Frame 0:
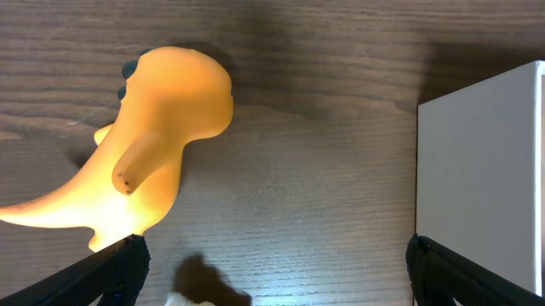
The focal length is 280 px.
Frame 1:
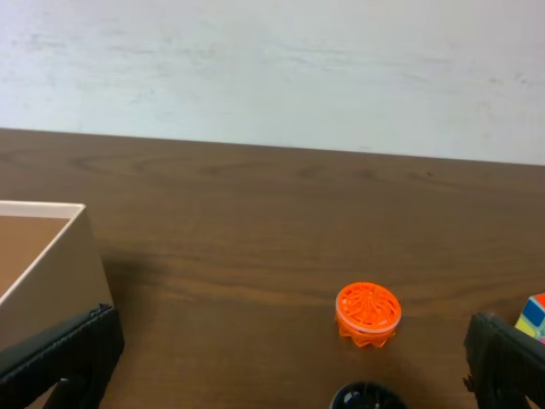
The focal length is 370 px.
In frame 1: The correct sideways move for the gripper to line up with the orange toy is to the right.
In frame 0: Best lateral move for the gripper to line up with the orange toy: left.
